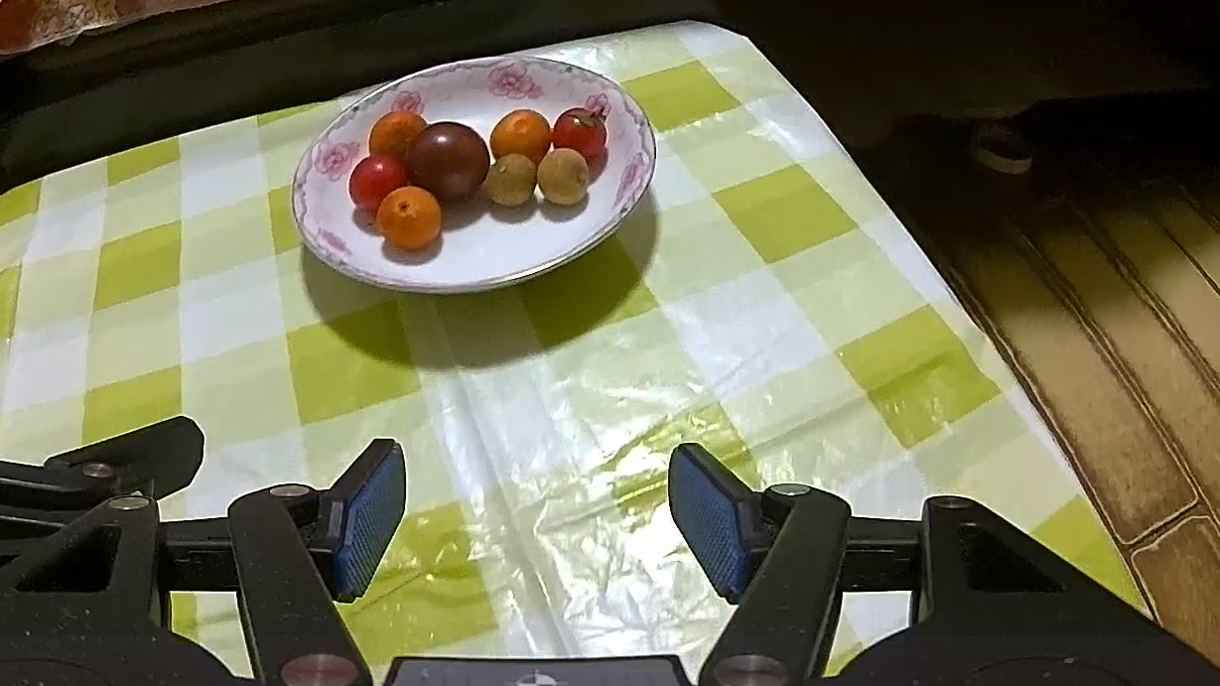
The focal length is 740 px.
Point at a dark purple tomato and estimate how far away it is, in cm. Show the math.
Position in the image: (450, 161)
Endpoints: (413, 138), (482, 183)
Apparent span = sqrt((482 - 413)^2 + (183 - 138)^2) = 82 px
True span: about 4.0 cm
Distance = focal length * true span / apparent span = 740 * 4.0 / 82 = 36.1 cm
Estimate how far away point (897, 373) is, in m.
0.273
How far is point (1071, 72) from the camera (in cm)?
54.5
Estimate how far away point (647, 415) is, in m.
0.279
